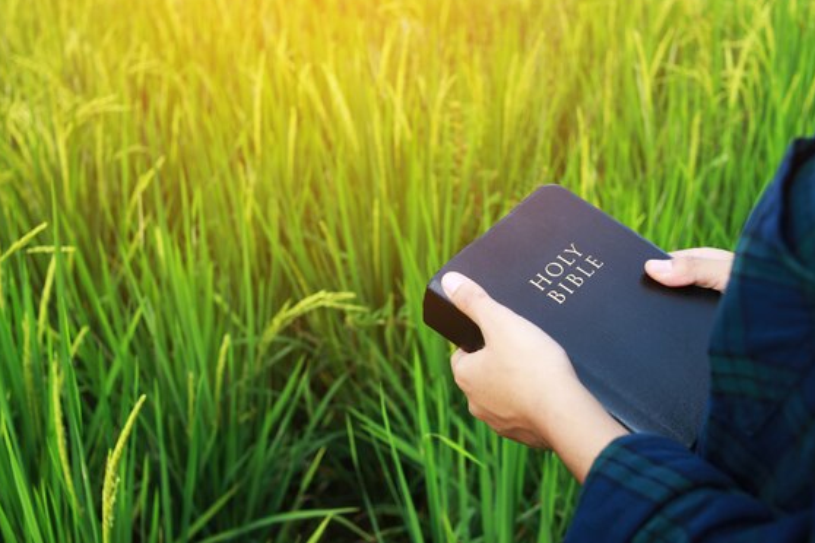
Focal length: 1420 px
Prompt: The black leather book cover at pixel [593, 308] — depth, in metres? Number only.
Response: 0.909

